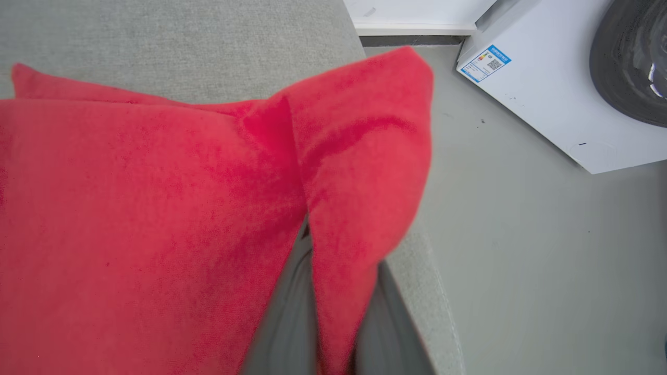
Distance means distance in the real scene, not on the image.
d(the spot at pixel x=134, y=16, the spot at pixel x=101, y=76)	5.1 cm.
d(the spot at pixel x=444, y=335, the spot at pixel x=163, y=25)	28.3 cm.
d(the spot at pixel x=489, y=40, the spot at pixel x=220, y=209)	76.9 cm.
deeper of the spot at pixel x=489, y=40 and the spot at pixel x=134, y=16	The spot at pixel x=489, y=40.
